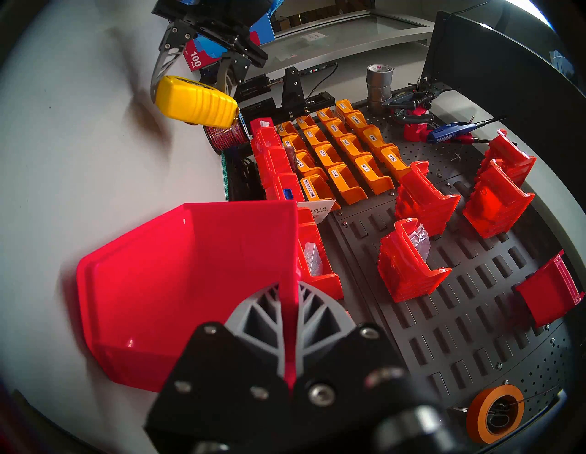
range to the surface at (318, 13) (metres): 3.514
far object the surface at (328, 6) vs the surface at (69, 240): surface at (328, 6)
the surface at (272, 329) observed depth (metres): 0.080
